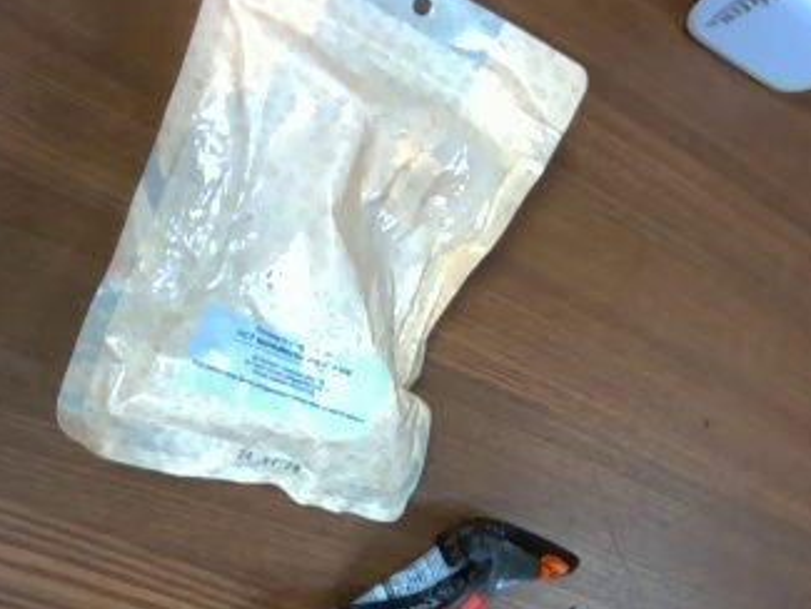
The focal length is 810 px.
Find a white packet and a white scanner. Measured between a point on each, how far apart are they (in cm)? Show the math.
White packet: pixel (370, 113), depth ≈ 32.4 cm
White scanner: pixel (797, 23), depth ≈ 38.8 cm
Difference across the image ≈ 21.6 cm
Depth difference = 38.8 - 32.4 = 6.4 cm
Straight-line distance = sqrt(difference across the image^2 + depth difference^2) = sqrt(21.6^2 + 6.4^2) = 22.5 cm
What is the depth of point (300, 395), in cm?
31.5
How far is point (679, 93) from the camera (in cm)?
41.5
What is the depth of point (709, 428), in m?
0.433
